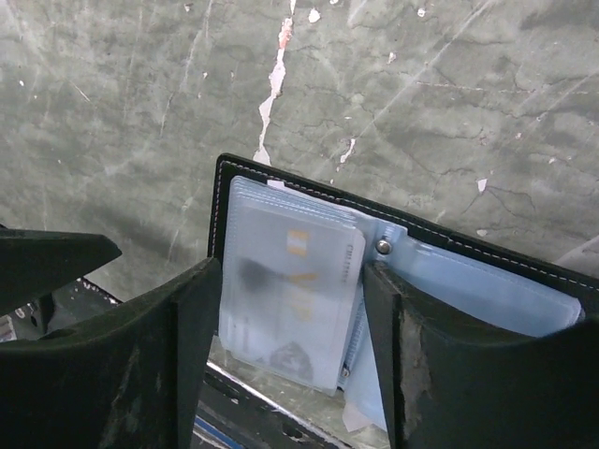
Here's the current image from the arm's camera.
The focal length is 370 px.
Measured from the camera, the point at (400, 282) is 11cm away.
The depth at the point at (166, 211) is 19cm.
From the lens, the point at (489, 69) is about 11cm away.
Relative to the camera, the point at (94, 194) sits at a depth of 21cm.
In this image, the depth of the point at (468, 204) is roughly 13cm.
The camera sees the point at (20, 236) at a depth of 15cm.
